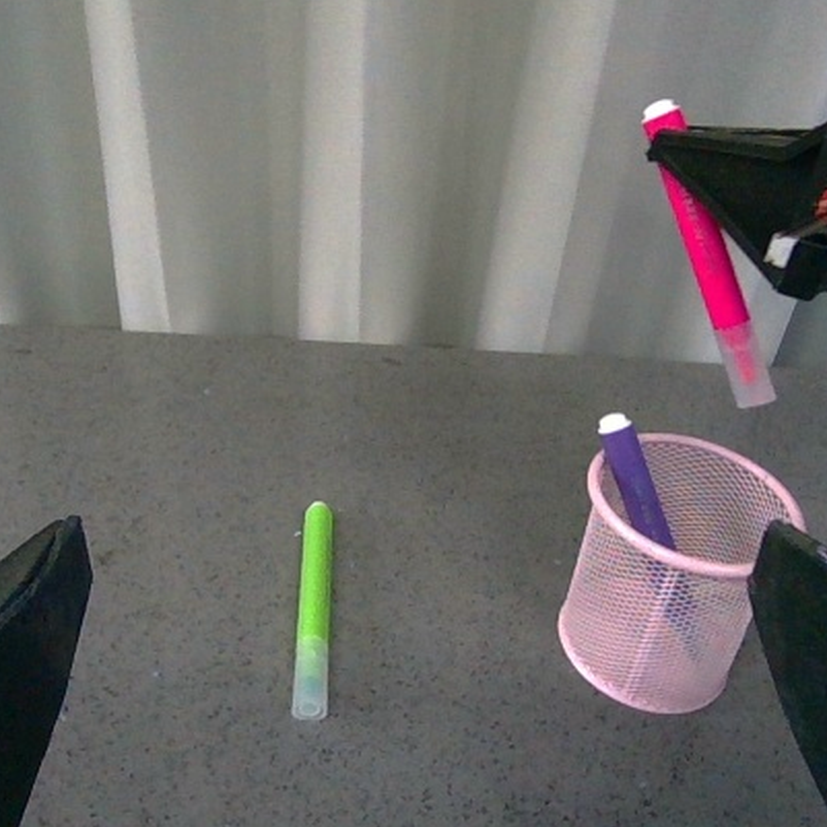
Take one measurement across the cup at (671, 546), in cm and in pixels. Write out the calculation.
Physical span ≈ 12.7 cm
Edge pixels: (601, 689), (720, 447)
Span in the image = √((720 - 601)² + (689 - 447)²) = 270 px
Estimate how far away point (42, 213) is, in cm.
65.7
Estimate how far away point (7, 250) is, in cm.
64.5
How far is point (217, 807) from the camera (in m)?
0.330
